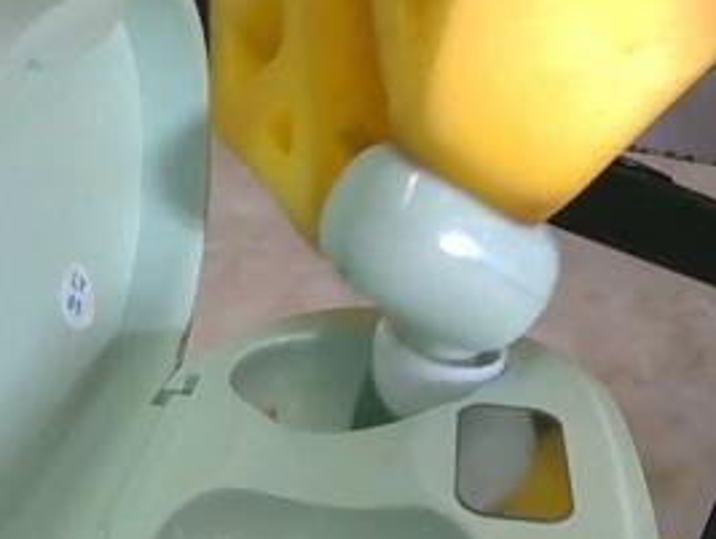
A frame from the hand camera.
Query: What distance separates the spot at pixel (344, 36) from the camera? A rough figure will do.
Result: About 10 cm.
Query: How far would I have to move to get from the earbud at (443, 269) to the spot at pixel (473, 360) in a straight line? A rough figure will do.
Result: Roughly 1 cm in a straight line.
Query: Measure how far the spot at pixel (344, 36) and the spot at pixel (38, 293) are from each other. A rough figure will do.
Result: 4 cm or so.
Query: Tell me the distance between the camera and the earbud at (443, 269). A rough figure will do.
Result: About 9 cm from the camera.
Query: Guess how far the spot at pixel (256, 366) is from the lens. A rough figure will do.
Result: 10 cm, roughly.
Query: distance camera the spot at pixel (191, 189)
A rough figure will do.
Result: It's roughly 11 cm from the lens.
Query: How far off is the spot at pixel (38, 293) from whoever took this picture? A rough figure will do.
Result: 8 cm or so.
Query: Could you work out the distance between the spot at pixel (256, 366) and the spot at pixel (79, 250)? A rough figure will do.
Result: 2 cm
